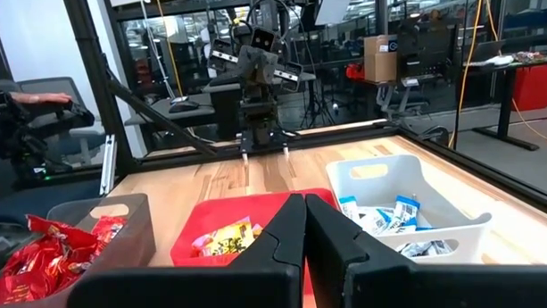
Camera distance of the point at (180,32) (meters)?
around 3.477 meters
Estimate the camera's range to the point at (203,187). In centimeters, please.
around 61.2 centimeters
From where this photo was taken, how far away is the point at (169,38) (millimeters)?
around 3489 millimeters
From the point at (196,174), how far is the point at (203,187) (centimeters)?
around 9.0 centimeters
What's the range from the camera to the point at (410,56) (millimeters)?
around 2185 millimeters
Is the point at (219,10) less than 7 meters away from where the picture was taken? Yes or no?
yes
